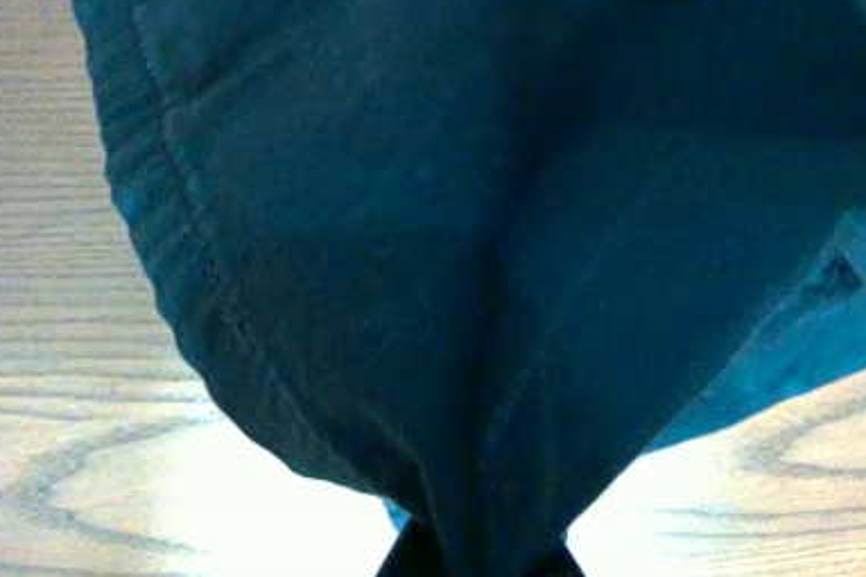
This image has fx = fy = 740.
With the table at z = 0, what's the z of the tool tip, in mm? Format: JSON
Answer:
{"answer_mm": 172}
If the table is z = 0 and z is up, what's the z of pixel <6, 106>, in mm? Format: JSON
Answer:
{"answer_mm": 0}
